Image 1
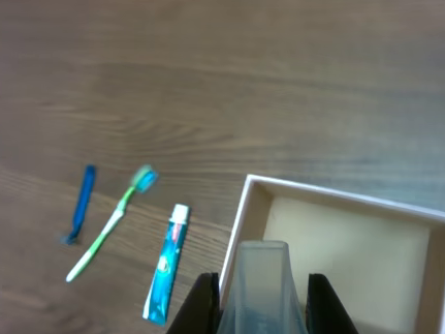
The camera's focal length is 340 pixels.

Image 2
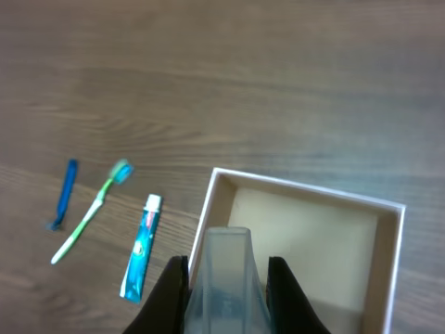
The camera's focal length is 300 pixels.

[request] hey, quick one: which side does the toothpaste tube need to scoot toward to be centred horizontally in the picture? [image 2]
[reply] Right
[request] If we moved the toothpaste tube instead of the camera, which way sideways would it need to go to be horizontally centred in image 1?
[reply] Right
